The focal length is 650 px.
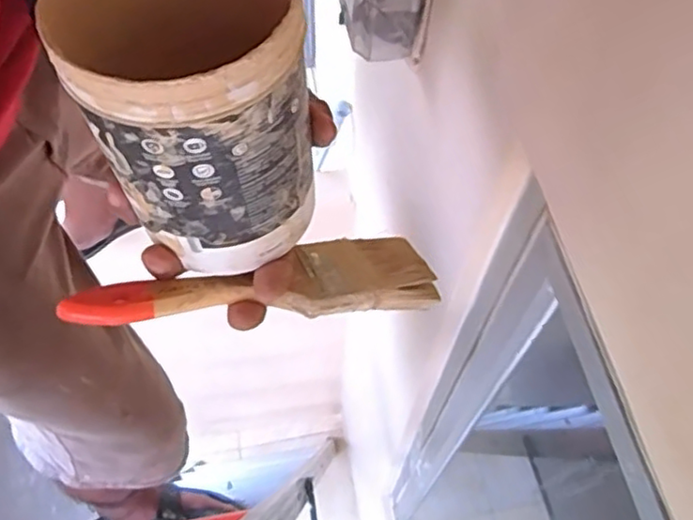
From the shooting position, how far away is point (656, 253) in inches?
12.44

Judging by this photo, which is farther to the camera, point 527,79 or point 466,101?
point 466,101

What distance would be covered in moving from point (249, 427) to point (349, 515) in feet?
1.562

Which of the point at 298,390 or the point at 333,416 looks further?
the point at 333,416

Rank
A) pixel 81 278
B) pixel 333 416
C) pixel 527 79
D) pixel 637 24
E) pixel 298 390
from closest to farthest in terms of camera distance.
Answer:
pixel 637 24 → pixel 527 79 → pixel 81 278 → pixel 298 390 → pixel 333 416

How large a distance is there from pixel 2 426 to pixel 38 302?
214.7cm

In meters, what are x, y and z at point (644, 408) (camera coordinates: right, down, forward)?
(0.156, 0.078, 0.340)

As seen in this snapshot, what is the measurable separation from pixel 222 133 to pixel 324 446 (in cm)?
225.4

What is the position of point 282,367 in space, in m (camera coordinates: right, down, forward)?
(-0.192, 0.321, 1.939)

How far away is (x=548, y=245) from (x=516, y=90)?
11.5 cm

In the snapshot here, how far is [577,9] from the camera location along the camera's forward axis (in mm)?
357

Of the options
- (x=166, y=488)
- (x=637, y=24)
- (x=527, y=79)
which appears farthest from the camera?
(x=166, y=488)

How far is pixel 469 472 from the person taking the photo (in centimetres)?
225.0

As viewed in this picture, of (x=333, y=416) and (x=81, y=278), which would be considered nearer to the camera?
(x=81, y=278)

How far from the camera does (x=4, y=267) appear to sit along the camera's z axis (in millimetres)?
488

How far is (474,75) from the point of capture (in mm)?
530

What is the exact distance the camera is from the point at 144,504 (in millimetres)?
967

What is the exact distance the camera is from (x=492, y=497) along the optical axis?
86.40 inches

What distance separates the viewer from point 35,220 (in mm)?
530

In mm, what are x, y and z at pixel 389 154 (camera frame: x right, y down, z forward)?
(57, -141, 864)

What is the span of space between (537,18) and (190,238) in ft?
0.824

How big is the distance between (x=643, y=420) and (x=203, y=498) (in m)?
0.819

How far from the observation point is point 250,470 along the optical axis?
2400 mm
